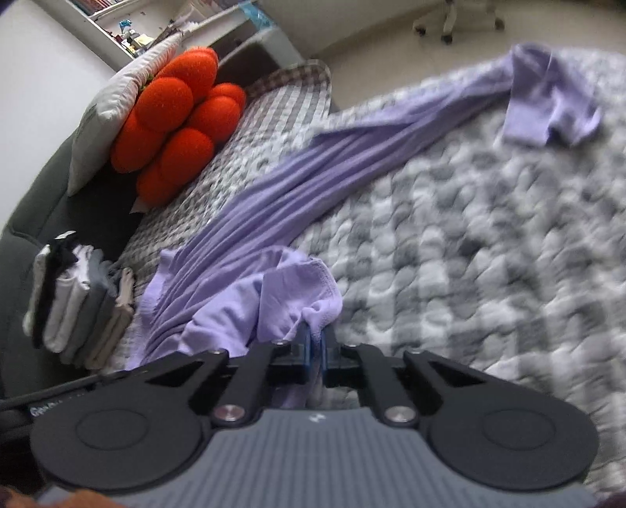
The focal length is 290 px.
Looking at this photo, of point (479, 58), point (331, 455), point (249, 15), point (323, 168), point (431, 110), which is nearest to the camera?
point (331, 455)

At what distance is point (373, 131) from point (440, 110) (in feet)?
0.223

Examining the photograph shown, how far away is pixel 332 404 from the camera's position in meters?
0.146

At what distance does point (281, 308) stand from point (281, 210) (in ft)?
0.397

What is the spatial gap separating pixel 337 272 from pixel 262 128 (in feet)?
1.476

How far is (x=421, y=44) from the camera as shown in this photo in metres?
1.194

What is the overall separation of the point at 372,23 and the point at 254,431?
236.6 centimetres

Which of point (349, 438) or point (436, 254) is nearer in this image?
point (349, 438)

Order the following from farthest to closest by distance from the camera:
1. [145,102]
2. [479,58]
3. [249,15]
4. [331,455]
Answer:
[249,15]
[479,58]
[145,102]
[331,455]

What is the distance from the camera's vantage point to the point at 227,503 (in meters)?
0.033

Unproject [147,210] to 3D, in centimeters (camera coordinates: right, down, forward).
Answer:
(-45.4, -13.5, 69.7)

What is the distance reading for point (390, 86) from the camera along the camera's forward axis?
1.121 metres

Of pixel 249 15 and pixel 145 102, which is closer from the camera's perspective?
pixel 145 102

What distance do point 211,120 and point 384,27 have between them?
186.0 centimetres

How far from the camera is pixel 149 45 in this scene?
986 mm

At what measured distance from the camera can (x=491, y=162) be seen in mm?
171

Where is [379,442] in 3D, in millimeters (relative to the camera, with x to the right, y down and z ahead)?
(13, 36, 49)

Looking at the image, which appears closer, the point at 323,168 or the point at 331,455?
the point at 331,455

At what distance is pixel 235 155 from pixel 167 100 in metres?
0.204

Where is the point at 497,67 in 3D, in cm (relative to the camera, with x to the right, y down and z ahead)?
(16.8, -17.6, 18.3)

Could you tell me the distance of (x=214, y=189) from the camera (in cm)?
42.6

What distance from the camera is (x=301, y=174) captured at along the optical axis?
282 millimetres

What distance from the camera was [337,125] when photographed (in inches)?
12.46
